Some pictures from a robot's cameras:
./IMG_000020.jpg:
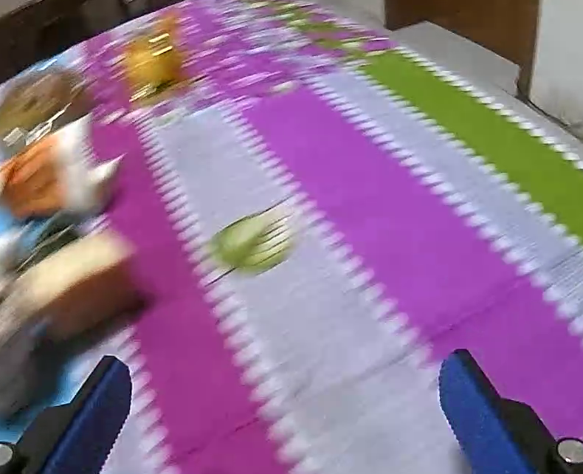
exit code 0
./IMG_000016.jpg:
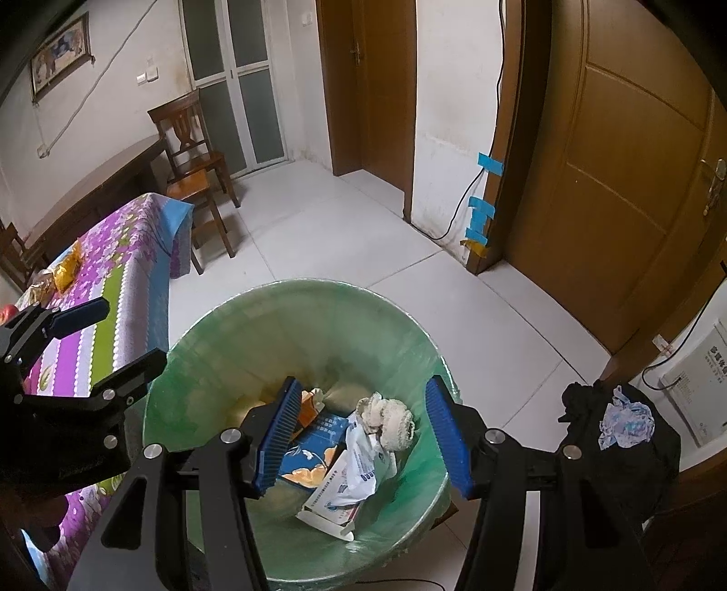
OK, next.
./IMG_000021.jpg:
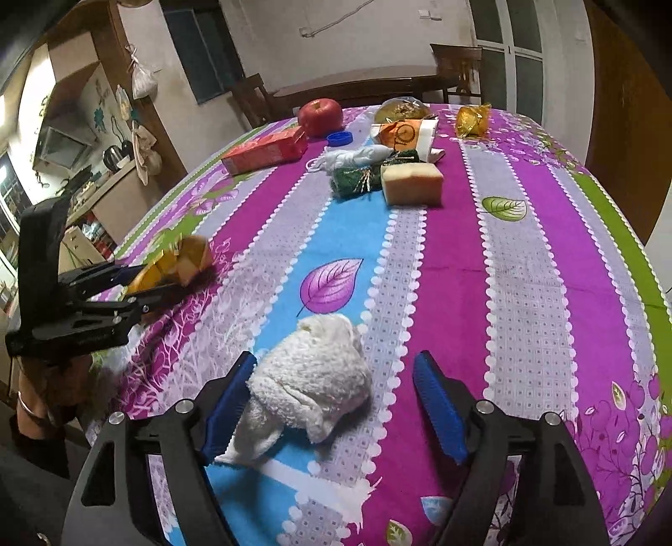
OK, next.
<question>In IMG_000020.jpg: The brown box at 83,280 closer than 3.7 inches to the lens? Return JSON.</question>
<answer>{"value": false}</answer>
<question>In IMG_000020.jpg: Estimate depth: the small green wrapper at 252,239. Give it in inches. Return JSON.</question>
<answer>{"value_in": 8.4}</answer>
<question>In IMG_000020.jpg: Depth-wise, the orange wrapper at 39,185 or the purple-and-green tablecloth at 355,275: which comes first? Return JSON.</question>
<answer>{"value": "purple-and-green tablecloth"}</answer>
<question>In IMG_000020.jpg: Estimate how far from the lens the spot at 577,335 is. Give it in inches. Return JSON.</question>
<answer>{"value_in": 5.9}</answer>
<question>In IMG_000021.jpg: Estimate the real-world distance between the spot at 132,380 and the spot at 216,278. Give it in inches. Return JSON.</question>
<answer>{"value_in": 4.7}</answer>
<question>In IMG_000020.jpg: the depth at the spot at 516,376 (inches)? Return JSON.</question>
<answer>{"value_in": 5.7}</answer>
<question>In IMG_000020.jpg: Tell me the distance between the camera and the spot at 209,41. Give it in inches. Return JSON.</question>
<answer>{"value_in": 15.9}</answer>
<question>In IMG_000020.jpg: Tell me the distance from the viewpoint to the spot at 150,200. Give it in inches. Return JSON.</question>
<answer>{"value_in": 9.8}</answer>
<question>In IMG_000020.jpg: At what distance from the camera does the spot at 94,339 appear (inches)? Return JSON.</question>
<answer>{"value_in": 7.4}</answer>
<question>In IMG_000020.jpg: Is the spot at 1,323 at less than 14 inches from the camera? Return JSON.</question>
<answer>{"value": true}</answer>
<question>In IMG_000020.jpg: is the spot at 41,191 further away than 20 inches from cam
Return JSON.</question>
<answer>{"value": false}</answer>
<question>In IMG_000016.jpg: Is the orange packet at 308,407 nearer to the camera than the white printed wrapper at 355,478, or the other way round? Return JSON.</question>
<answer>{"value": "white printed wrapper"}</answer>
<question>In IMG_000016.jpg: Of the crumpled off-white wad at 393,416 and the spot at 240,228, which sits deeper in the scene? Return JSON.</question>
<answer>{"value": "spot at 240,228"}</answer>
